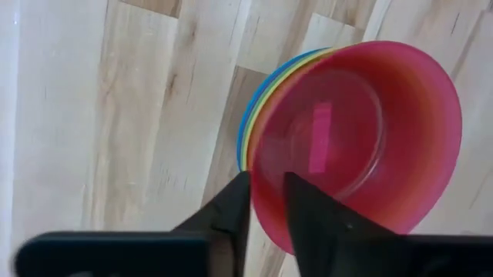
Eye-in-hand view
Guess how far the pink bowl at pixel (x=362, y=131) is from the lens. Report lengths in m.
Its depth is about 0.161 meters.
Check whether the pink bowl at pixel (x=362, y=131) lies right of the TCP.
Yes.
From the wrist camera's point of view, how high or low is the pink bowl at pixel (x=362, y=131) relative to the gripper's aim (m)?
That's 0.006 meters up, gripper frame.
